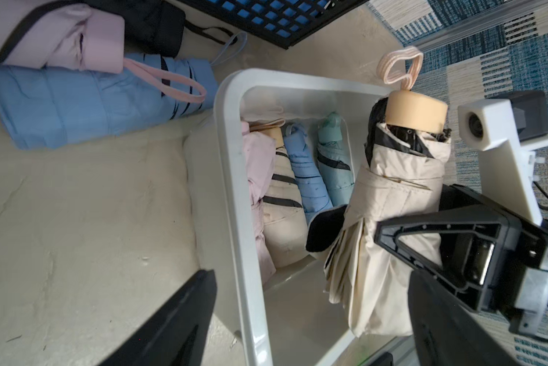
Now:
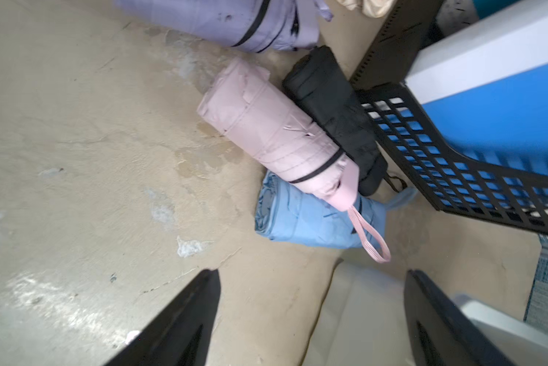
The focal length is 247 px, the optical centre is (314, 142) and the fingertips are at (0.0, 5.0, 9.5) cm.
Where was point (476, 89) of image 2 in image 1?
out of view
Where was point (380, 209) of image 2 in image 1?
[201, 64]
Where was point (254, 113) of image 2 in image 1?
out of view
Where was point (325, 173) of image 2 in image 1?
[41, 28]
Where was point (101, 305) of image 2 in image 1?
out of view
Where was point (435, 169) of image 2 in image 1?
out of view
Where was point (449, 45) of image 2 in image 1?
out of view
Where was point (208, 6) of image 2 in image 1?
out of view
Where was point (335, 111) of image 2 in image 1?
out of view
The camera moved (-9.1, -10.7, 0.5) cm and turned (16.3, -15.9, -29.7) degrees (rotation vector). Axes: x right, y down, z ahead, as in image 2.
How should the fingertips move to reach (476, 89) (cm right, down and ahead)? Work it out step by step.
Same point in image 1: out of view, so can't triangulate
Depth ≈ 21.5 cm
Right of the camera ≈ 14.2 cm
Down from the camera ≈ -4.4 cm
From the fingertips = (right, down, depth) - fingertips = (14.2, -4.4, 21.5) - (0.0, 5.0, 9.5) = (14.2, -9.4, 12.0) cm
Between the fingers? no
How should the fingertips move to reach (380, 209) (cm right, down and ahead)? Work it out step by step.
Same point in image 1: (201, 64)
Lens distortion: small, but non-square pixels can throw off triangulation
Depth ≈ 29.9 cm
Right of the camera ≈ 8.1 cm
Down from the camera ≈ 7.6 cm
From the fingertips = (right, down, depth) - fingertips = (8.1, 7.6, 29.9) - (0.0, 5.0, 9.5) = (8.1, 2.6, 20.4) cm
Between the fingers? no
